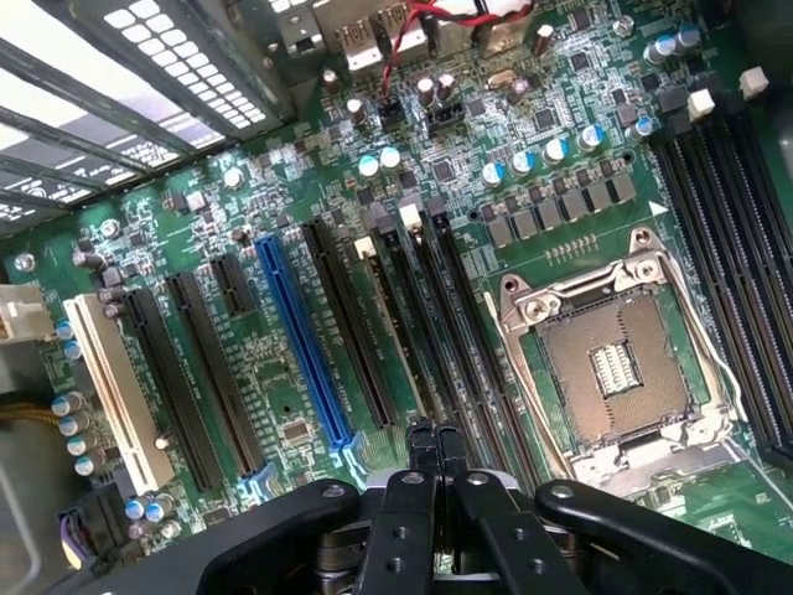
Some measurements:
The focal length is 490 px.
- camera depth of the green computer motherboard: 194 millimetres.
